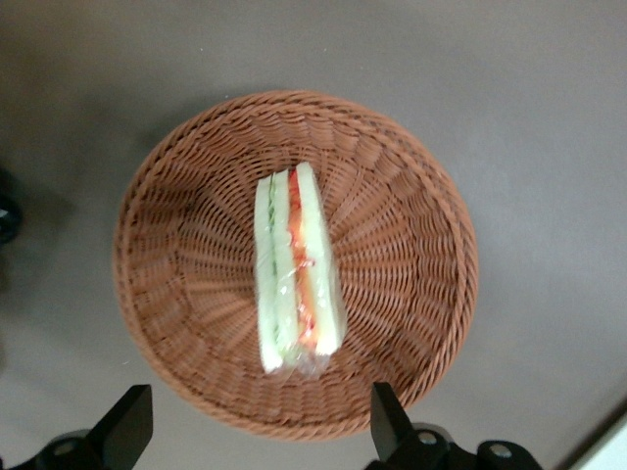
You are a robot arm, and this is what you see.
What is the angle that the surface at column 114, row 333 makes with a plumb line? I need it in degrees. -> 90 deg
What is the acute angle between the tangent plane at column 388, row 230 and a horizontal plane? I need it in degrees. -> 7 deg
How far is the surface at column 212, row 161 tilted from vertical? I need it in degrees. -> 32 deg
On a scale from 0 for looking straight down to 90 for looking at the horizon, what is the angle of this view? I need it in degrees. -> 14 deg
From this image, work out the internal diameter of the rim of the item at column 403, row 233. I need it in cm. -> 27.4 cm
